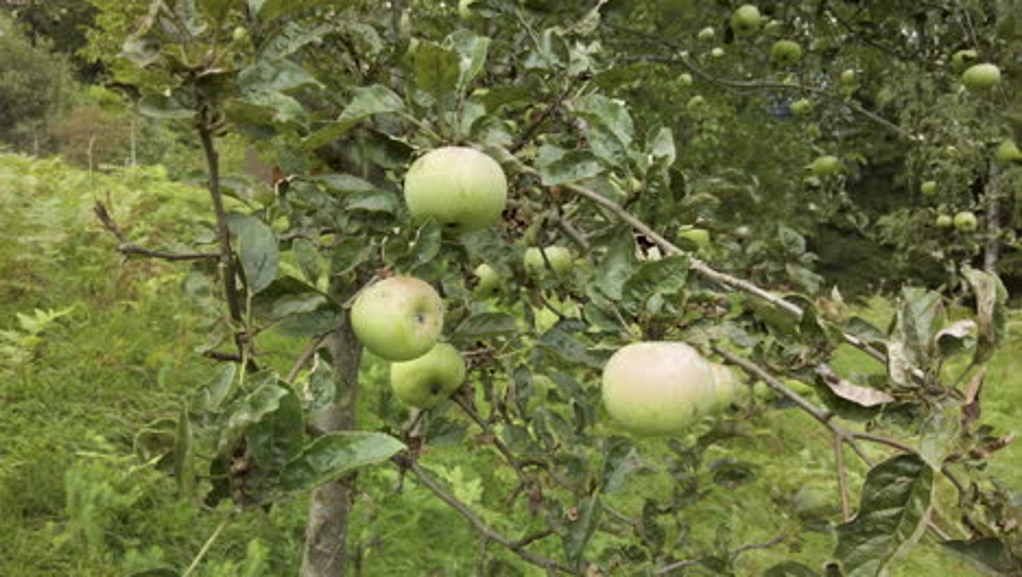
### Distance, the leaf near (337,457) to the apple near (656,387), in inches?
They're about 9.5 inches apart.

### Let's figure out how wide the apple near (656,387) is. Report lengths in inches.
I'd say 3.2 inches.

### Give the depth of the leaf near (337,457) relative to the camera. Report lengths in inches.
It's roughly 27.9 inches from the lens.

